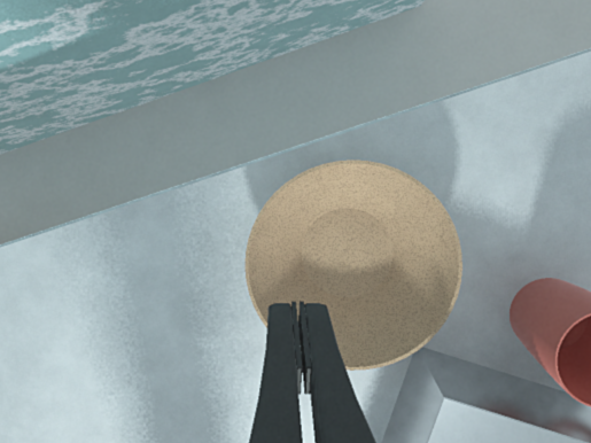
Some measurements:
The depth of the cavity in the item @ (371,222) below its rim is 0.047m.
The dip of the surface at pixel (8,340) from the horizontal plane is 0°.
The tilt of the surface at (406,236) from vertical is 45°.
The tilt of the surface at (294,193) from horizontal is 53°.
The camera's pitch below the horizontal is 80°.
